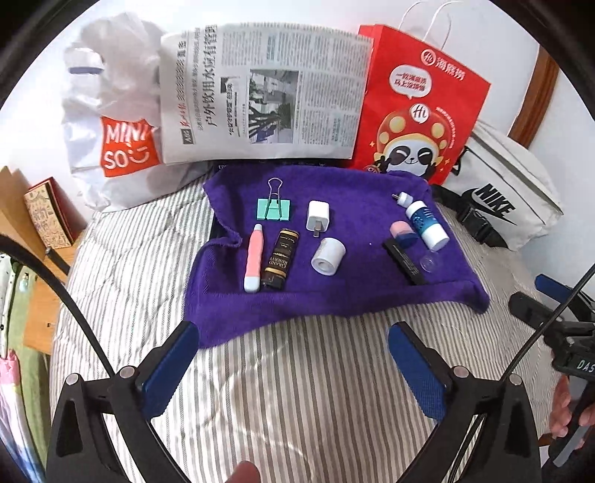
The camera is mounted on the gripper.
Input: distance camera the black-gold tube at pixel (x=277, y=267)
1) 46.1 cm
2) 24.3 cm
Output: 2
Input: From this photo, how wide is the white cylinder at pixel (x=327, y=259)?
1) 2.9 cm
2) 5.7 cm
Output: 1
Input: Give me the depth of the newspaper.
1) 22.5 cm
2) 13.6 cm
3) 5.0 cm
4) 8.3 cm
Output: 1
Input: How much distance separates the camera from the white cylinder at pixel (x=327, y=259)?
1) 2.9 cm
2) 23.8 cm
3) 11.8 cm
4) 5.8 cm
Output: 2
